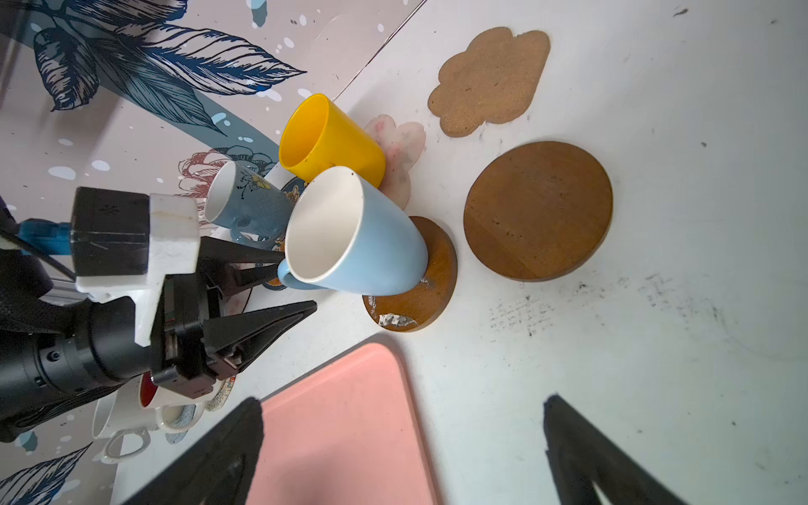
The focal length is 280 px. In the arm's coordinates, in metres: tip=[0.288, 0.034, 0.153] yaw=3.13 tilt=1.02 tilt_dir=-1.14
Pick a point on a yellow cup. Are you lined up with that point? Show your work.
Yellow cup: pixel (324, 141)
Going straight down, the gripper lands at: (518, 398)
Gap right in the picture ≈ -0.119 m
Gap up in the picture ≈ 0.203 m
Picture right, in the arm's axes = (cos(yaw), sin(yaw)) = (cos(3.13), sin(3.13)) = (-1.000, 0.012)
Picture up, in the arm's axes = (-sin(yaw), cos(yaw)) = (-0.012, -1.000)
Move = gap right × picture right + gap up × picture up = -0.119 × (-1.000, 0.012) + 0.203 × (-0.012, -1.000) = (0.117, -0.204) m
New position = tip + move = (0.288, 0.034) + (0.117, -0.204) = (0.405, -0.170) m
Distance to move = √(0.117² + (-0.204)²) = 0.235 m
Lined up (within 0.02 m)? 0.235 ≥ 0.02, so no
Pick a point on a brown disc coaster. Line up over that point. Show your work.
Brown disc coaster: pixel (537, 214)
Going straight down, the gripper lands at: (518, 398)
Gap right in the picture ≈ 0.037 m
Gap up in the picture ≈ 0.120 m
Picture right, in the arm's axes = (cos(yaw), sin(yaw)) = (cos(3.13), sin(3.13)) = (-1.000, 0.012)
Picture up, in the arm's axes = (-sin(yaw), cos(yaw)) = (-0.012, -1.000)
Move = gap right × picture right + gap up × picture up = 0.037 × (-1.000, 0.012) + 0.120 × (-0.012, -1.000) = (-0.038, -0.120) m
New position = tip + move = (0.288, 0.034) + (-0.038, -0.120) = (0.250, -0.086) m
Distance to move = √((-0.038)² + (-0.120)²) = 0.126 m
Lined up before the move (within 0.02 m)? 0.126 ≥ 0.02, so no
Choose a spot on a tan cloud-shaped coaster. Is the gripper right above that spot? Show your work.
Tan cloud-shaped coaster: pixel (489, 78)
Going straight down, the gripper lands at: (518, 398)
Gap right in the picture ≈ 0.018 m (as if seen from straight overhead; perspective puts the point's pixel left of the landing spot)
Gap up in the picture ≈ 0.275 m
Picture right, in the arm's axes = (cos(yaw), sin(yaw)) = (cos(3.13), sin(3.13)) = (-1.000, 0.012)
Picture up, in the arm's axes = (-sin(yaw), cos(yaw)) = (-0.012, -1.000)
Move = gap right × picture right + gap up × picture up = 0.018 × (-1.000, 0.012) + 0.275 × (-0.012, -1.000) = (-0.021, -0.275) m
New position = tip + move = (0.288, 0.034) + (-0.021, -0.275) = (0.267, -0.241) m
Distance to move = √((-0.021)² + (-0.275)²) = 0.276 m
Lined up (within 0.02 m)? 0.276 ≥ 0.02, so no
